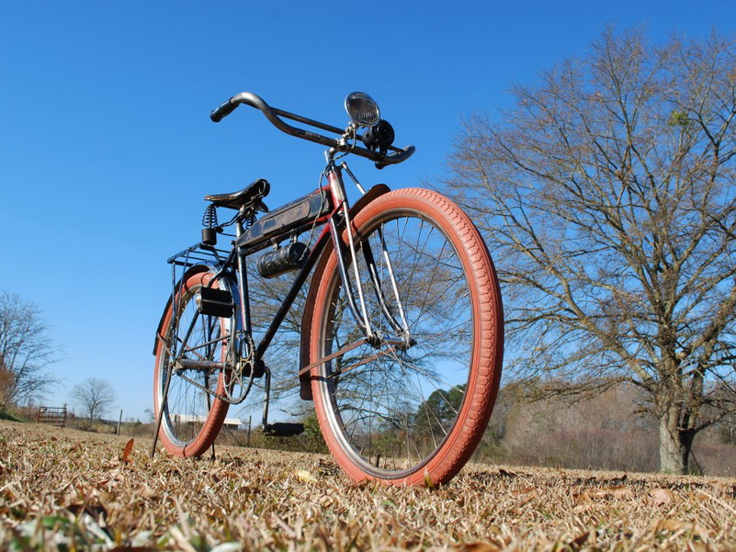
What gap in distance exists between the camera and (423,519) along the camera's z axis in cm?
138

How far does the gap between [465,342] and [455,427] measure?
0.35 m

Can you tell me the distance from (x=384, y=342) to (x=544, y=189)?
40.9 ft

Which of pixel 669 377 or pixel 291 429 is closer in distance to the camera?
pixel 291 429

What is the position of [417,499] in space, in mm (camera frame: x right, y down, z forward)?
(144, 648, 1840)

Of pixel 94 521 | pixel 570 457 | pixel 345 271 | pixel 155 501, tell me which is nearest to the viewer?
pixel 94 521

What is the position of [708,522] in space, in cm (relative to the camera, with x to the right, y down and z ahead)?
(80, 58, 148)

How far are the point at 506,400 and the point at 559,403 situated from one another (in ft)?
4.58

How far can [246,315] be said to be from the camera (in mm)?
3514

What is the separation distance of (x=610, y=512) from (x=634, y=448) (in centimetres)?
2233

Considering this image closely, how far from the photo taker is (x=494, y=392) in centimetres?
205

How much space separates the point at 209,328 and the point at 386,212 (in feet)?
6.29

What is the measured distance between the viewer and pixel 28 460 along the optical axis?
234 cm

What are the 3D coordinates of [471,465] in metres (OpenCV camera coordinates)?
(0.98, 1.79, 5.99)

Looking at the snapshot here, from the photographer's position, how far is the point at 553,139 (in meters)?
14.2

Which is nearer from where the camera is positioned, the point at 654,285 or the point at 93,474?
the point at 93,474

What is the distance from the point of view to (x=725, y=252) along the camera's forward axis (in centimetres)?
1225

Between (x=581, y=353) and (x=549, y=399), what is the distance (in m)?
1.70

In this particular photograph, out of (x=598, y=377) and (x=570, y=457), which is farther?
(x=570, y=457)

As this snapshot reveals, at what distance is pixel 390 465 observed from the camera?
9.38 feet

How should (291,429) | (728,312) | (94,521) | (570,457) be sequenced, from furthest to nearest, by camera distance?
1. (570,457)
2. (728,312)
3. (291,429)
4. (94,521)

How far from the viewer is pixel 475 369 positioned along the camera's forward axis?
6.80 ft

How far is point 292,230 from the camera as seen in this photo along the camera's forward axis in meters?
3.18
